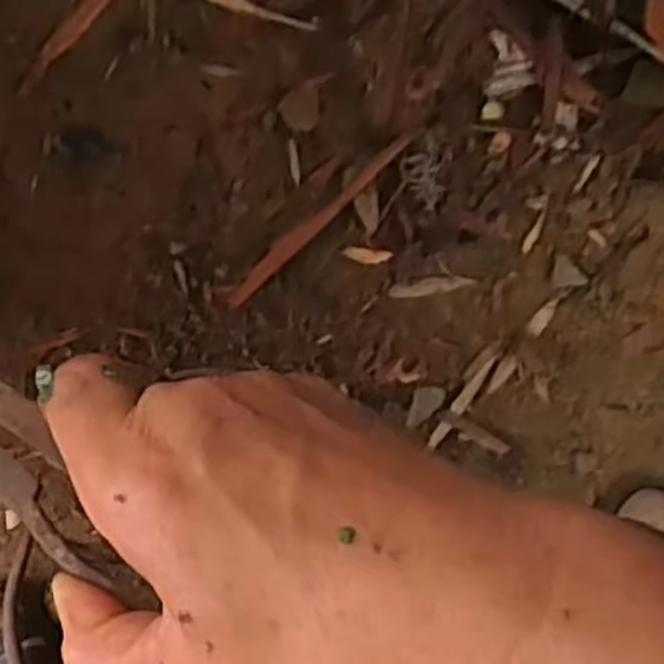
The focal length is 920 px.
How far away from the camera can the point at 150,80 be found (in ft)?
2.414

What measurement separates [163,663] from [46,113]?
0.603 m

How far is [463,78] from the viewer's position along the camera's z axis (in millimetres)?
739

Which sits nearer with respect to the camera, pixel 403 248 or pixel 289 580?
pixel 289 580

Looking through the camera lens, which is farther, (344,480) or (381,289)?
(381,289)

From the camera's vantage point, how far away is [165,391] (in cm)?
21.3

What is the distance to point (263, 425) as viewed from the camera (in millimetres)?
209

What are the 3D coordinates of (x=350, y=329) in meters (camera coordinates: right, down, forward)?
(0.013, 0.000, 0.713)

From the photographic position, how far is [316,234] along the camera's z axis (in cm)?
72.1

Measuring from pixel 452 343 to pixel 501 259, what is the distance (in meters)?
0.075

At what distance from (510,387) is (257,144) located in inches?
10.54

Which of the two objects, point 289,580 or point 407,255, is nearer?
point 289,580

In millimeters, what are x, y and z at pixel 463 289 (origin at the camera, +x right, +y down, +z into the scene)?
(98, -30, 723)

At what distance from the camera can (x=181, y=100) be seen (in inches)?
28.96

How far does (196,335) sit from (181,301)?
0.093 ft

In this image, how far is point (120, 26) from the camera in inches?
28.98

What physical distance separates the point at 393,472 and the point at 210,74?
0.587m

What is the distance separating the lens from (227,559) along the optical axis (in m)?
0.189

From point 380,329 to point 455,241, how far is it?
0.090 metres

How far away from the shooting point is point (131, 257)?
71.7 cm

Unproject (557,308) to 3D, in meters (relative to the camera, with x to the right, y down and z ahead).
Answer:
(0.169, -0.015, 0.723)
